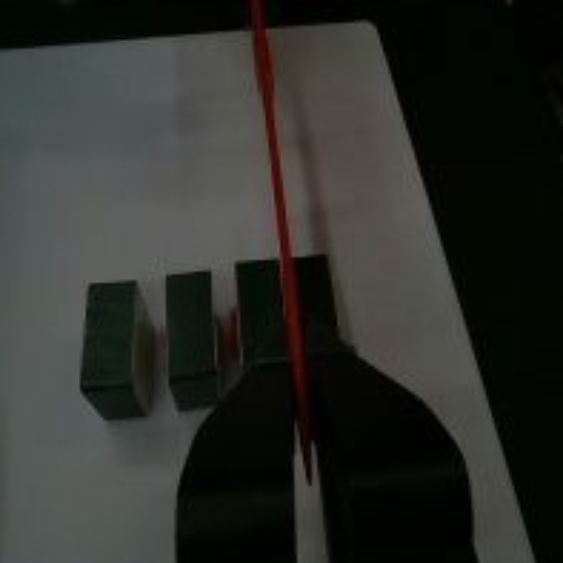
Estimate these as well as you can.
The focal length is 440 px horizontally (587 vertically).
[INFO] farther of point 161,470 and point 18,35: point 18,35
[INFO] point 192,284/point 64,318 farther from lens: point 64,318
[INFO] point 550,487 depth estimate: 0.190 m
